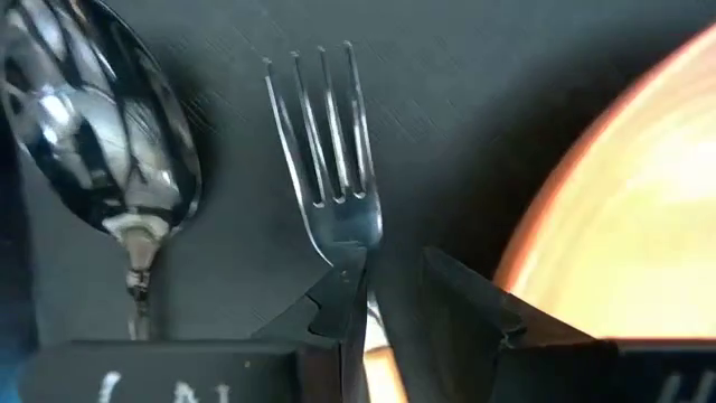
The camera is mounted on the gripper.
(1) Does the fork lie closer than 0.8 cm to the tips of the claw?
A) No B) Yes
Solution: A
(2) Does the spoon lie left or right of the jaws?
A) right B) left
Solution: B
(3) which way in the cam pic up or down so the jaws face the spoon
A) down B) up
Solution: B
